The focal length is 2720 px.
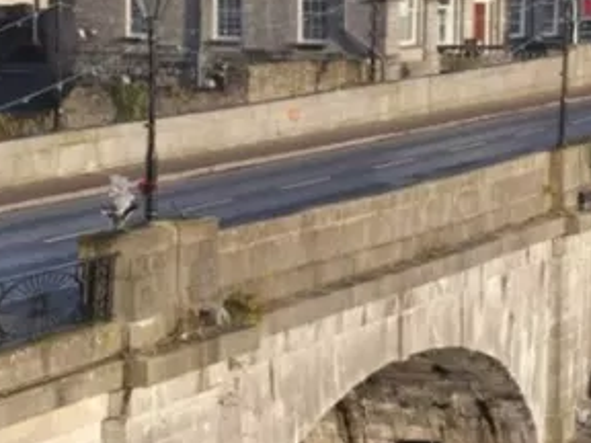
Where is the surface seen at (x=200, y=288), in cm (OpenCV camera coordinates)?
(-118, 83, 3399)

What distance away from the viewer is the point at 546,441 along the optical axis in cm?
5175

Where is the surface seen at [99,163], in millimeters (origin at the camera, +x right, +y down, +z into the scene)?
(-3739, -1121, 52255)

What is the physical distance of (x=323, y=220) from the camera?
39.2 m

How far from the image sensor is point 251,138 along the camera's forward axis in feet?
193

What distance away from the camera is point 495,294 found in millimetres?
47084

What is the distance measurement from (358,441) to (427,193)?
11.6 m

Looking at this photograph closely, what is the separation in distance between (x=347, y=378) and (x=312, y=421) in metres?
1.74

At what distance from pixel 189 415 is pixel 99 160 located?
62.7 feet

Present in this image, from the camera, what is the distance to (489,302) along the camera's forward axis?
4672cm

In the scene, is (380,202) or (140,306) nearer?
(140,306)

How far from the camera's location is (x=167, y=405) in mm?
32961

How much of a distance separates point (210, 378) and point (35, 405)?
4.59 m

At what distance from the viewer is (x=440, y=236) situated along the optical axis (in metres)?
44.2

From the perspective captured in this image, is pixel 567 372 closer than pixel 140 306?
No

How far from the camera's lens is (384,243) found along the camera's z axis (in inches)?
1642

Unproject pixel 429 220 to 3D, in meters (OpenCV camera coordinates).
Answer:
(2.16, -0.01, 43.66)

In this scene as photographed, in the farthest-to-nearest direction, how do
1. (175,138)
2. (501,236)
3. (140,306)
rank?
(175,138) > (501,236) > (140,306)

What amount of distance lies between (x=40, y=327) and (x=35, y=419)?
1862 millimetres

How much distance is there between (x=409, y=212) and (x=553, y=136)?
66.6 ft

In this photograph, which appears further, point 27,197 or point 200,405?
point 27,197

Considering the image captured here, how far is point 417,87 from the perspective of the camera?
2686 inches

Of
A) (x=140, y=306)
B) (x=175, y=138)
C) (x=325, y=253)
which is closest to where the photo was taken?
(x=140, y=306)
